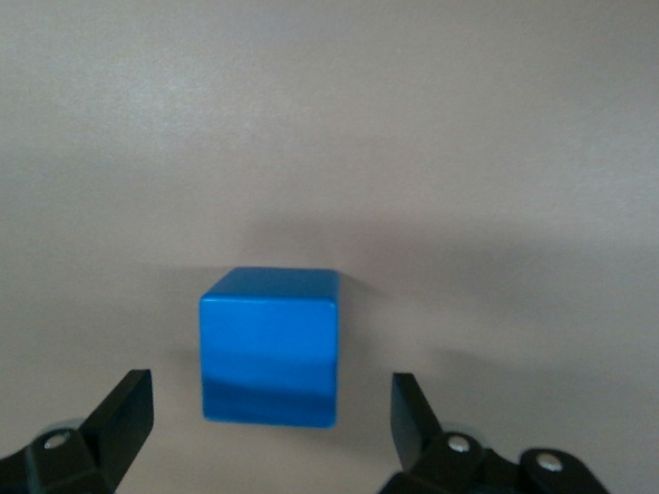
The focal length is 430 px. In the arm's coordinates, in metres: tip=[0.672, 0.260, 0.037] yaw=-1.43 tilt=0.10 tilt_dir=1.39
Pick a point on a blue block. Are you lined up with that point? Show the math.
Blue block: at (271, 345)
Where the gripper would land: (276, 385)
Offset right in the image ≈ 0.001 m
Offset up in the image ≈ 0.021 m
Image right, in the arm's axes = (cos(yaw), sin(yaw)) = (cos(-1.43), sin(-1.43)) = (0.140, -0.990)
Image up, in the arm's axes = (-sin(yaw), cos(yaw)) = (0.990, 0.140)
Move = offset right * image right + offset up * image up = 0.001 * (0.140, -0.990) + 0.021 * (0.990, 0.140) = (0.021, 0.002) m
Goal = tip + move = (0.672, 0.260) + (0.021, 0.002) = (0.693, 0.262) m
Distance to move = sqrt(0.021^2 + 0.002^2) = 0.021 m
Lined up (within 0.02 m)? 0.021 >= 0.02, so no
